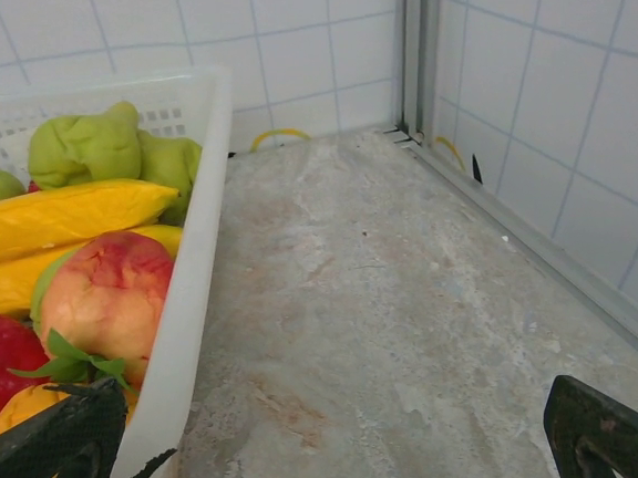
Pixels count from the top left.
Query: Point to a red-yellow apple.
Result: (105,293)
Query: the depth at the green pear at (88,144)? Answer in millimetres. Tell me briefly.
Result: The estimated depth of the green pear at (88,144) from the camera is 265 mm.
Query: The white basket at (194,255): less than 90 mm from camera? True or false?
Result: false
